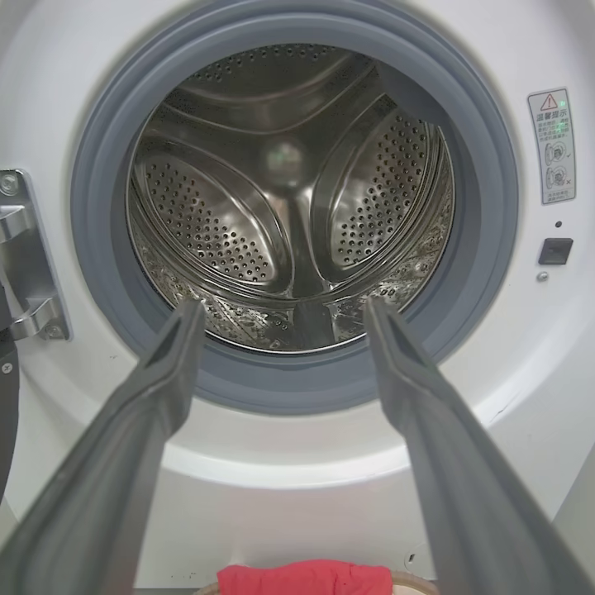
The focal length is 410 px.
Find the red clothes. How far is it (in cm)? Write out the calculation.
Pixel: (304, 575)
Endpoints: (216, 577), (391, 577)
Size in pixels = 391 - 216 = 175 px
Physical size ≈ 17.9 cm
Depth = focal length * physical size / size in pixels = 410 * 17.9 / 175 = 41.9 cm
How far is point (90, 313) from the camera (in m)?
0.34
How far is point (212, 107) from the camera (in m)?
0.61
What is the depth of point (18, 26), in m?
0.24
